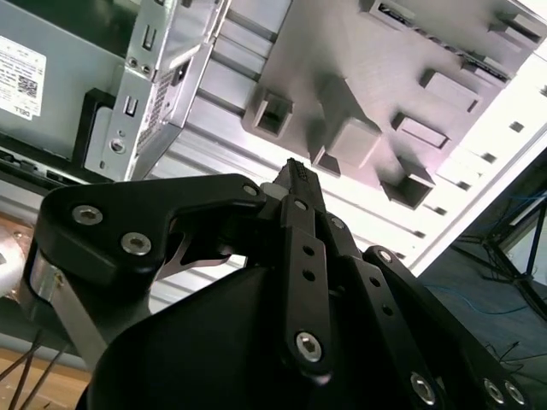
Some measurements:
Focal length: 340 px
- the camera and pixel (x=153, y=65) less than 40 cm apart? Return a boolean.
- true
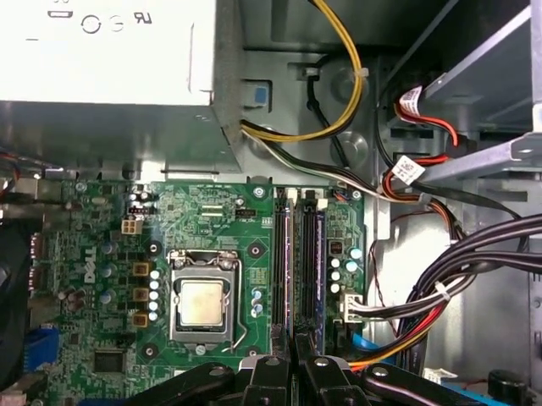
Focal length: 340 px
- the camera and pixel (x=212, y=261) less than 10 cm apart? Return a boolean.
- false
